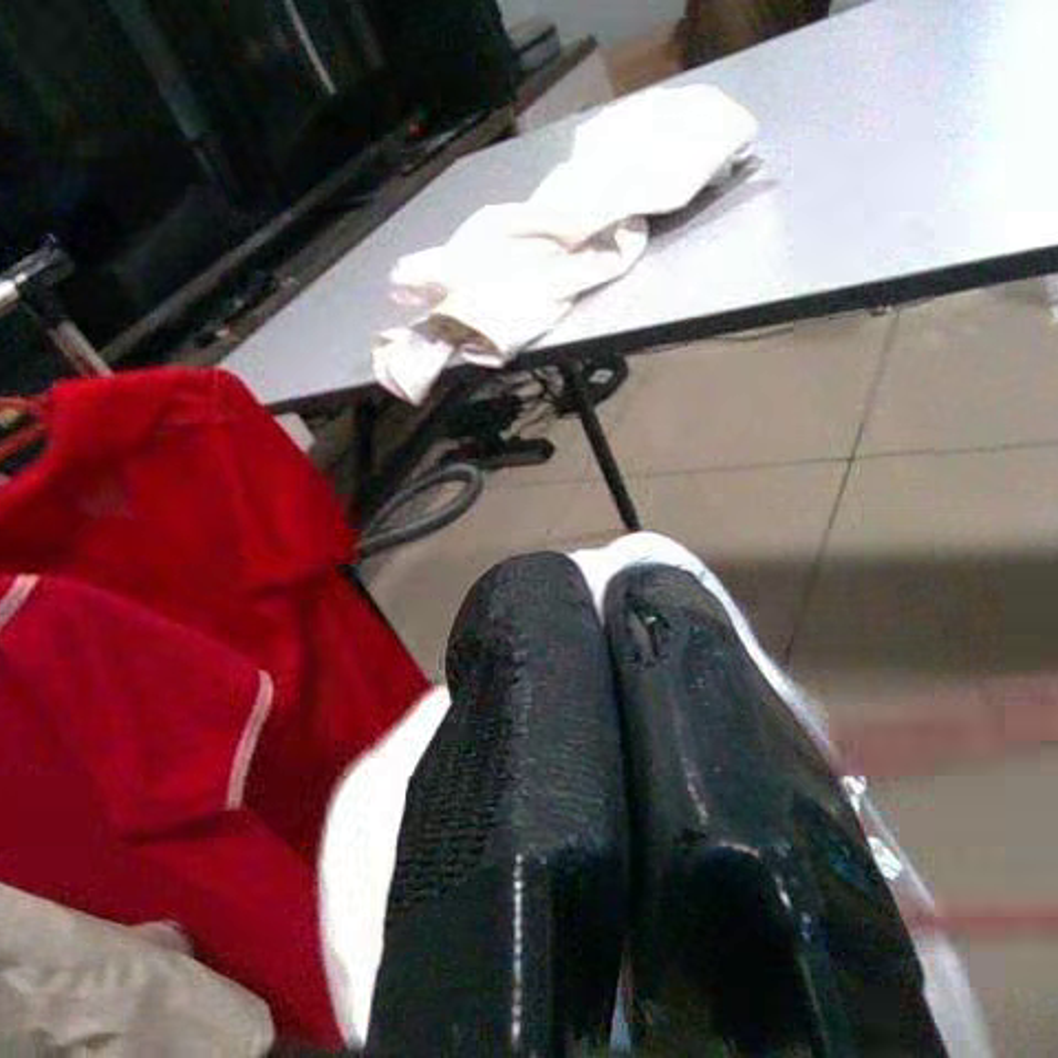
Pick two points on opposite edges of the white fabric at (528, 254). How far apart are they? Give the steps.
True size ~ 34.7 cm
Edges: (375, 370), (733, 101)
Apparent size = sqrt((733 - 375)**2 + (370 - 101)**2) = 448 px
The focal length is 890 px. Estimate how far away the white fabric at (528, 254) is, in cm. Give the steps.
Depth = focal length * true size / apparent size = 890 * 34.7 / 448 = 68.9 cm
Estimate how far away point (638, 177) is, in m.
0.665
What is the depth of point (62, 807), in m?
0.616
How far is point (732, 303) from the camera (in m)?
0.535
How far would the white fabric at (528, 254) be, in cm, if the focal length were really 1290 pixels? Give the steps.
Depth = focal length * true size / apparent size = 1290 * 34.7 / 448 = 99.9 cm
